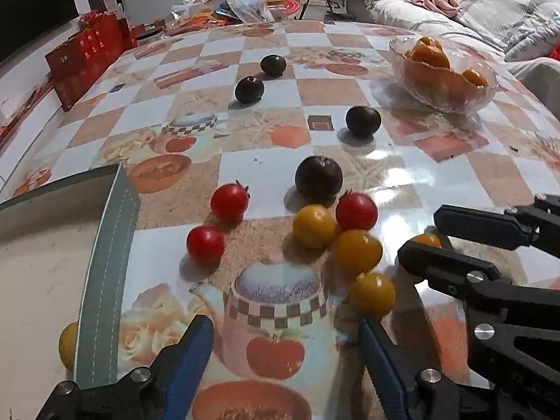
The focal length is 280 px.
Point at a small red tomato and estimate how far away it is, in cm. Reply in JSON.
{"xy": [205, 241], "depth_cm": 13.4}
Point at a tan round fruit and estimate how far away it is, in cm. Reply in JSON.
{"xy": [67, 341], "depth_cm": 9.4}
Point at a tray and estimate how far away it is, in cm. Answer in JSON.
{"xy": [52, 255], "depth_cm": 14.9}
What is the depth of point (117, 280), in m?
0.132
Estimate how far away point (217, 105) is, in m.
0.237
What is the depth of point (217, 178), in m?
0.181
